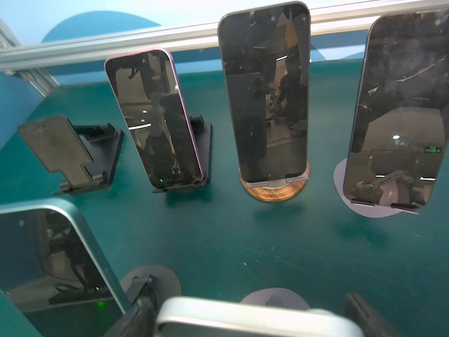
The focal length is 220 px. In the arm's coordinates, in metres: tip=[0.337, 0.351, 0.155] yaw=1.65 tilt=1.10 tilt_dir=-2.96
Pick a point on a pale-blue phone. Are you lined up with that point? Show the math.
Pale-blue phone: pixel (29, 262)
Going straight down, the gripper lands at: (242, 307)
Gap right in the picture ≈ -0.125 m
Gap up in the picture ≈ 0.025 m
Picture right, in the arm's axes = (cos(yaw), sin(yaw)) = (cos(1.65), sin(1.65)) = (-0.079, 0.997)
Picture up, in the arm's axes = (-sin(yaw), cos(yaw)) = (-0.997, -0.079)
Move = gap right × picture right + gap up × picture up = -0.125 × (-0.079, 0.997) + 0.025 × (-0.997, -0.079) = (-0.015, -0.127) m
Target = tip + move = (0.337, 0.351) + (-0.015, -0.127) = (0.322, 0.224) m
Length of the move = √((-0.015)² + (-0.127)²) = 0.128 m
Lined up (within 0.02 m)? 0.128 ≥ 0.02, so no
